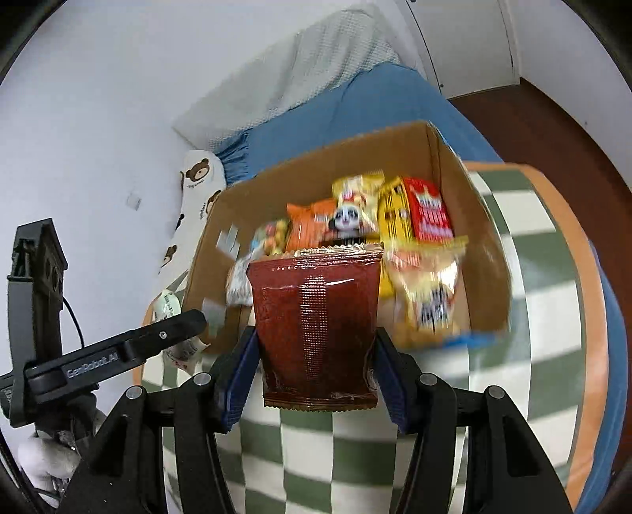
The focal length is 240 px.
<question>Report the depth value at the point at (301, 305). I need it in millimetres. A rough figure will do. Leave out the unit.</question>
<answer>103</answer>
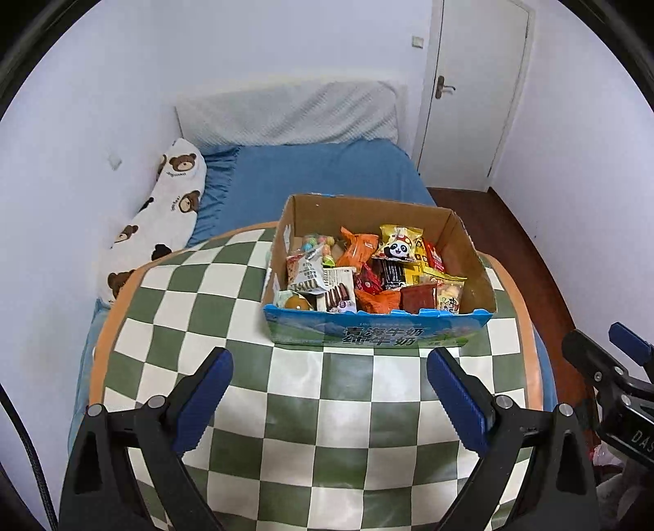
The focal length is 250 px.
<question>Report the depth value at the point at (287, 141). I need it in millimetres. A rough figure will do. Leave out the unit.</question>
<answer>1573</answer>
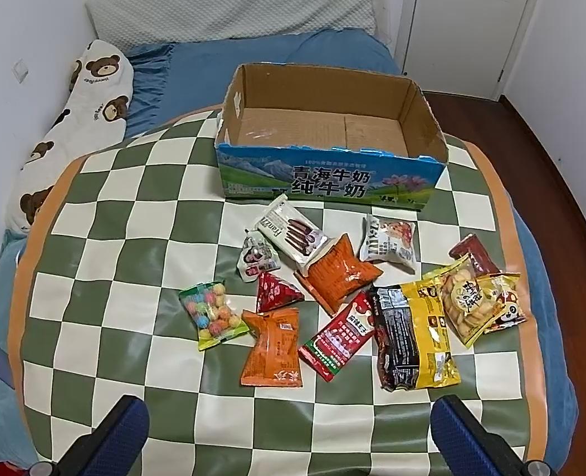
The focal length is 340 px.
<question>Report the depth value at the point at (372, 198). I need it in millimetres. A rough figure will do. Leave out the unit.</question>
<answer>568</answer>
